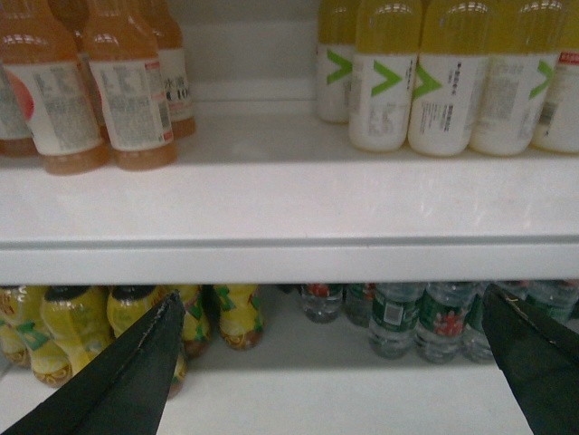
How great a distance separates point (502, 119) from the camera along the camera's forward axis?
0.369 metres

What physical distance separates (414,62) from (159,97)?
25.7cm

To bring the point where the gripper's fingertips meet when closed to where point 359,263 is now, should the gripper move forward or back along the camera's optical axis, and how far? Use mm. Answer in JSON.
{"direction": "forward", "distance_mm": 174}

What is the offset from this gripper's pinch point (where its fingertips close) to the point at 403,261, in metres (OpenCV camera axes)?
(0.070, 0.003, 0.173)

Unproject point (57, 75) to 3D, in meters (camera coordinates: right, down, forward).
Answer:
(-0.220, -0.139, 0.329)

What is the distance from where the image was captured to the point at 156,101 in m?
0.356

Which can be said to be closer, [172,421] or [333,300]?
[172,421]

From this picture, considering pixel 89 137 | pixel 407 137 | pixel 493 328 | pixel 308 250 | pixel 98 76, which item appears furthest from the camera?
pixel 407 137

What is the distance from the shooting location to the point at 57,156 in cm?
36.0

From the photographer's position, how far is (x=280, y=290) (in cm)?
65.7

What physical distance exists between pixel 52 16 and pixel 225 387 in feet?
1.503

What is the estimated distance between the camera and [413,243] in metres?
0.271

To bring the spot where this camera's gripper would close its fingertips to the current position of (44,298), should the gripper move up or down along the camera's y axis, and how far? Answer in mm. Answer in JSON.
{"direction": "down", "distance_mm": 54}

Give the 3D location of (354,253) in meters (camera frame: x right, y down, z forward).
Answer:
(0.042, 0.019, 0.271)

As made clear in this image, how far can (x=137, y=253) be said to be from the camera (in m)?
0.272

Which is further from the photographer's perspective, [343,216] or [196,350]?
[196,350]

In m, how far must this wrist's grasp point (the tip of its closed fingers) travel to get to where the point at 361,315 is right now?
0.494

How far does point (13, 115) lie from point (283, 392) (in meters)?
0.460

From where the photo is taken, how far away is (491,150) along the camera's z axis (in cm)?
39.1

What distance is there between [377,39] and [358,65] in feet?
0.103

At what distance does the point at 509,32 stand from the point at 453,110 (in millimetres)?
82

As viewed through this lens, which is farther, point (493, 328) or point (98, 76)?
point (98, 76)

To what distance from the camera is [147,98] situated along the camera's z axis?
1.140 feet

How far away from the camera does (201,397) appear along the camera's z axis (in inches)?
18.82

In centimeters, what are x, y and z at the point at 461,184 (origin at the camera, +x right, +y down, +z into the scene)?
(15.3, -4.0, 33.8)

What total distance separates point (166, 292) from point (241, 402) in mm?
179

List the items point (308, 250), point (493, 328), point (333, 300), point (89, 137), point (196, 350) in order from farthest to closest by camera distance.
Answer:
point (333, 300), point (196, 350), point (89, 137), point (308, 250), point (493, 328)
